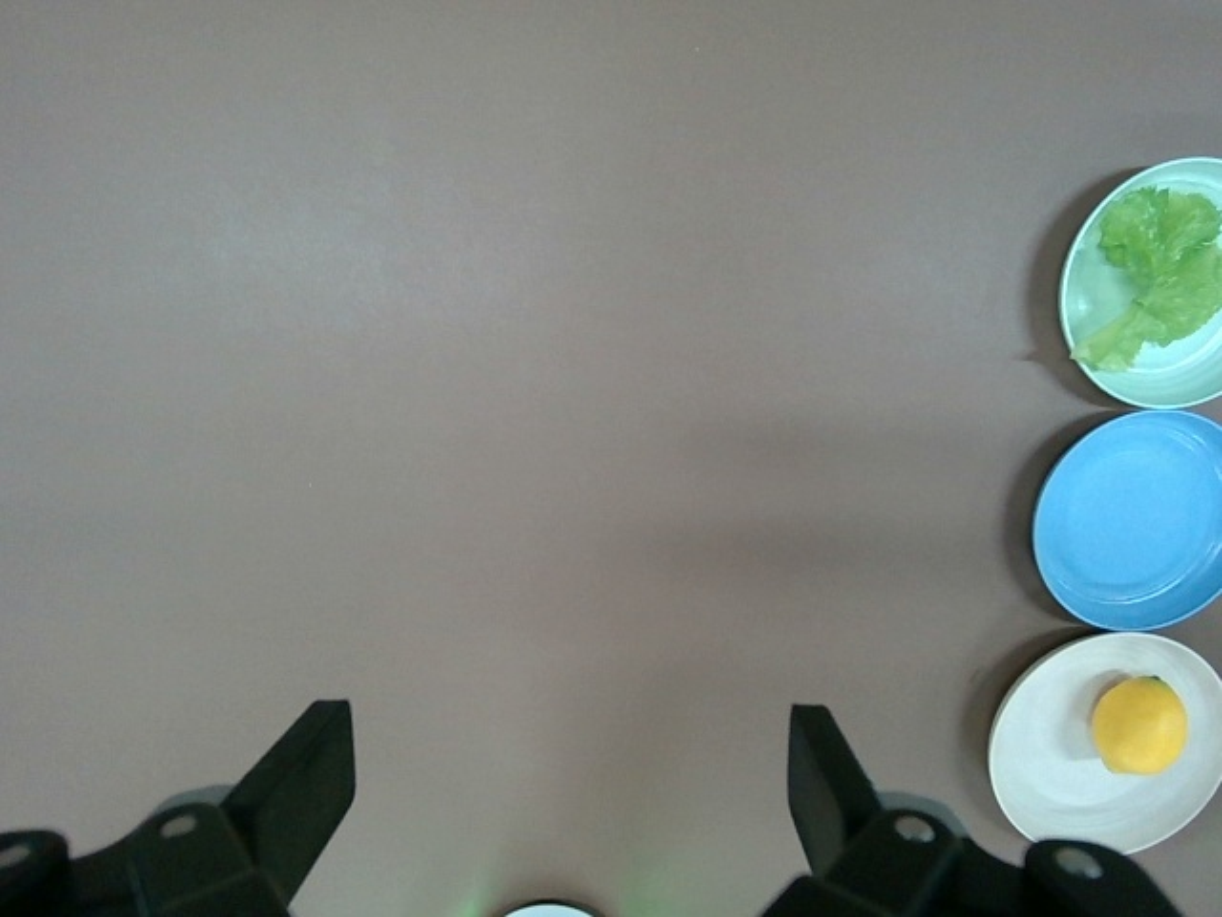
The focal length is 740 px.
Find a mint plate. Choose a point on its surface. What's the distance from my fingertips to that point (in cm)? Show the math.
Where the fingertips would meet: pixel (570, 746), depth ≈ 16.4 cm
Mint plate: pixel (1148, 379), depth ≈ 62.5 cm
Ahead = object depth − fingertip depth = 62.5 − 16.4 = 46.1 cm
Right of the fingertips ≈ 46.3 cm
Down from the fingertips ≈ -13.7 cm
Distance = √(ahead² + right² + down²) = √(46.1² + 46.3² + (-13.7)²) = 66.8 cm
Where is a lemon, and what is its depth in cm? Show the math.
Position in the image: (1138, 726)
Edges: (1139, 677), (1139, 774)
Span in the image = 774 − 677 = 97 px
True span ≈ 8.4 cm
Depth = focal length × true span / span in the image = 740 × 8.4 / 97 = 64.1 cm
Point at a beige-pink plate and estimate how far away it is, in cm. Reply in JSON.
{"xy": [1051, 765], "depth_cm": 69.5}
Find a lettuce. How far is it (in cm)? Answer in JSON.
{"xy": [1161, 268], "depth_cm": 60.3}
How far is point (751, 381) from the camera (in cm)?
62.2
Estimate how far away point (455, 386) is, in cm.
61.4
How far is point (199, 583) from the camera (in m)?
0.638
